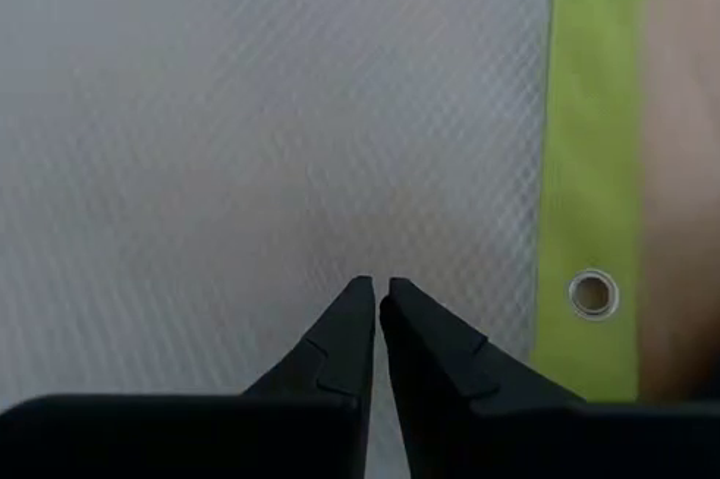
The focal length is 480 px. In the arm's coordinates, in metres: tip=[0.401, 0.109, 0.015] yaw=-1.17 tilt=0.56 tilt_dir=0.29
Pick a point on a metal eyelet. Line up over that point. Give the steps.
Metal eyelet: at (591, 293)
Spot straight below the gripper: (365, 300)
Gap right in the picture ≈ 0.063 m
Gap up in the picture ≈ 0.002 m
Picture right, in the arm's axes = (cos(yaw), sin(yaw)) = (cos(-1.17), sin(-1.17)) = (0.390, -0.921)
Picture up, in the arm's axes = (-sin(yaw), cos(yaw)) = (0.921, 0.390)
Move = gap right × picture right + gap up × picture up = 0.063 × (0.390, -0.921) + 0.002 × (0.921, 0.390) = (0.026, -0.057) m
Goal = tip + move = (0.401, 0.109) + (0.026, -0.057) = (0.427, 0.052) m
Length of the move = √(0.026² + (-0.057)²) = 0.063 m
Lined up before the move (within 0.02 m)? 0.063 ≥ 0.02, so no
